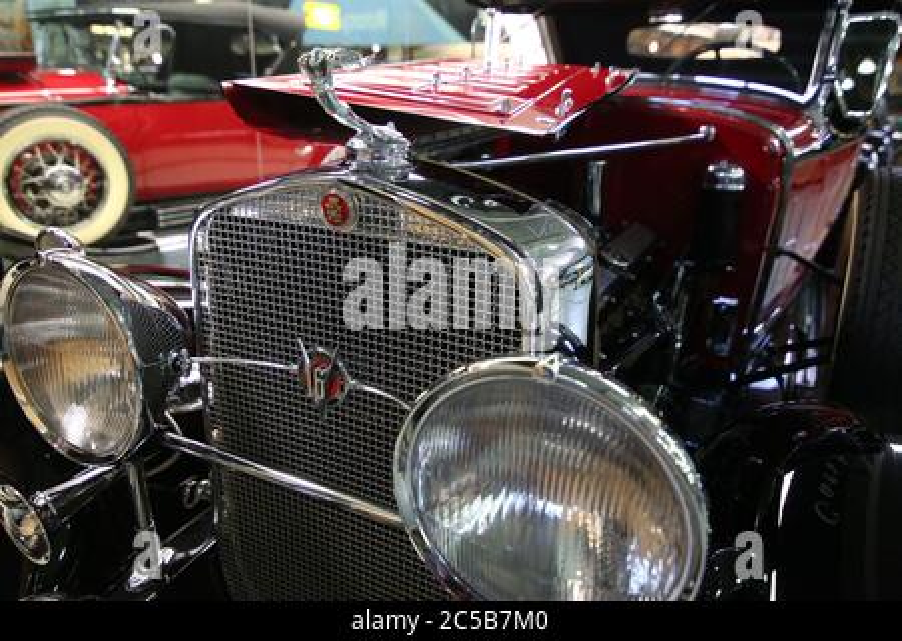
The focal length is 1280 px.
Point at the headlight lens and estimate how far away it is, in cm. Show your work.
Location: (548, 487)
Edge pixels: (399, 439), (704, 539)
Size in pixels = sqrt((704 - 399)^2 + (539 - 439)^2) = 321 px
True size ≈ 31.0 cm
Distance = focal length * true size / size in pixels = 1280 * 31.0 / 321 = 123.6 cm
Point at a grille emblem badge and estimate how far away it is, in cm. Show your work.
Location: (323, 377)
Edge pixels: (301, 343), (335, 405)
Size in pixels = sqrt((335 - 301)^2 + (405 - 343)^2) = 71 px
True size ≈ 7.9 cm
Distance = focal length * true size / size in pixels = 1280 * 7.9 / 71 = 142.4 cm
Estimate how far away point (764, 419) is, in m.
1.55
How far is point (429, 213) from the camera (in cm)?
134.4
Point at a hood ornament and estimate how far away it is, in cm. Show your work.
Location: (367, 133)
Edge pixels: (311, 51), (399, 177)
Size in pixels = sqrt((399 - 311)^2 + (177 - 51)^2) = 154 px
True size ≈ 16.9 cm
Distance = focal length * true size / size in pixels = 1280 * 16.9 / 154 = 140.5 cm
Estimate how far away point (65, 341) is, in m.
1.49
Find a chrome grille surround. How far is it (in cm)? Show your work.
Location: (357, 435)
Edge pixels: (277, 595), (377, 179)
Size in pixels = sqrt((377 - 277)^2 + (595 - 179)^2) = 428 px
True size ≈ 49.9 cm
Distance = focal length * true size / size in pixels = 1280 * 49.9 / 428 = 149.2 cm
